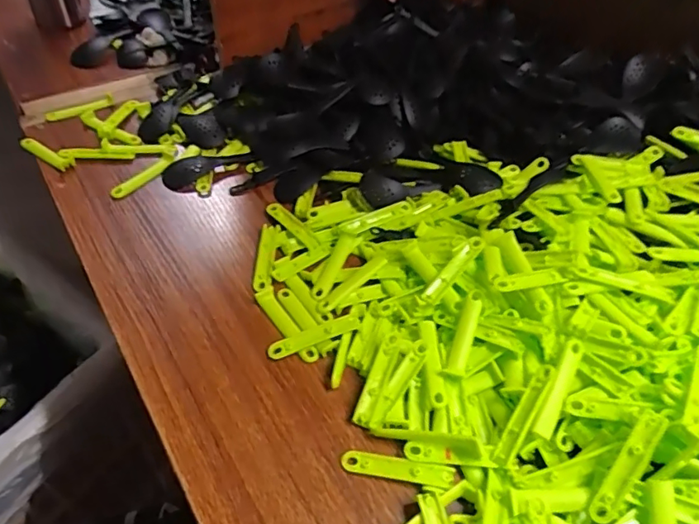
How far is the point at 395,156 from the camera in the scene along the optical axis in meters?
0.579

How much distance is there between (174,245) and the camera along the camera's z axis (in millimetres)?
495

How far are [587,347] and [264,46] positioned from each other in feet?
1.711

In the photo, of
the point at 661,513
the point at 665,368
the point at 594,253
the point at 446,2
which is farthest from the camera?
the point at 446,2

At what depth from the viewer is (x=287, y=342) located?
1.371 feet

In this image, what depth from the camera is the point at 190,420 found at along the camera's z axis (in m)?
0.378

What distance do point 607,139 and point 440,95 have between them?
19.1 cm

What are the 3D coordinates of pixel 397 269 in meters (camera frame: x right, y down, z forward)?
(0.043, 0.006, 0.466)

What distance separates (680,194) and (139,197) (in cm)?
51.6

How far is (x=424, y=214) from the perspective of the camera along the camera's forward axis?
0.512 meters

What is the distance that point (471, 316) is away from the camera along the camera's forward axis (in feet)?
1.364

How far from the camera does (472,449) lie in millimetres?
362

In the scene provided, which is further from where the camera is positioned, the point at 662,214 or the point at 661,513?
the point at 662,214

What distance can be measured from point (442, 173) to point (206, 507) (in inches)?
15.14

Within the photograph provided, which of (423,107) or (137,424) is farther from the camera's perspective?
(137,424)

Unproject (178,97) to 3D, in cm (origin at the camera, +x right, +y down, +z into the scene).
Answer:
(-20.7, -19.9, 64.0)

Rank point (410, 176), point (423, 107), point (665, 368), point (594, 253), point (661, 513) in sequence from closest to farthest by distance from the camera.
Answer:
point (661, 513), point (665, 368), point (594, 253), point (410, 176), point (423, 107)

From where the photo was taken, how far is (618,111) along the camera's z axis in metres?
0.608

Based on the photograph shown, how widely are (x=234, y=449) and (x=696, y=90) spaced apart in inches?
24.62

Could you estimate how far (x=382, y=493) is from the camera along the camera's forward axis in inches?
13.98

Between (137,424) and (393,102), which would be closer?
(393,102)

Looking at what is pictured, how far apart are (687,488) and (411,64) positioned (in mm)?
518

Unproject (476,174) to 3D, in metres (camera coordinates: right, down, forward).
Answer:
(0.126, -0.087, 0.527)
